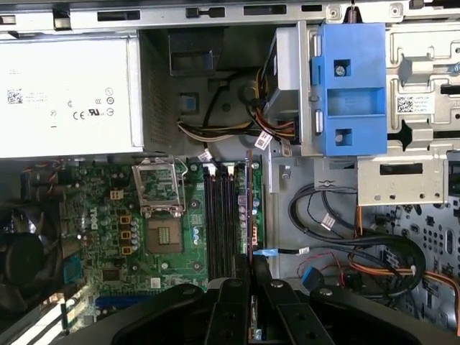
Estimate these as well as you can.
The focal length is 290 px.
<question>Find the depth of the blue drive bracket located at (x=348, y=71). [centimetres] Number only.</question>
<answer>17.8</answer>
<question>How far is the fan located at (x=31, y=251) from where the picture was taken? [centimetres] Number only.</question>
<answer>24.9</answer>
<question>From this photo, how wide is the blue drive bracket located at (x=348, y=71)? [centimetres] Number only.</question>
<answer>4.3</answer>
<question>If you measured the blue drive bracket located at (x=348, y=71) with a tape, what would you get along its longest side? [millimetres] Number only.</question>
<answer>81</answer>
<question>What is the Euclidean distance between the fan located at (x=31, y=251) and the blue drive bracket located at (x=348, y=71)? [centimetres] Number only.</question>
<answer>29.3</answer>
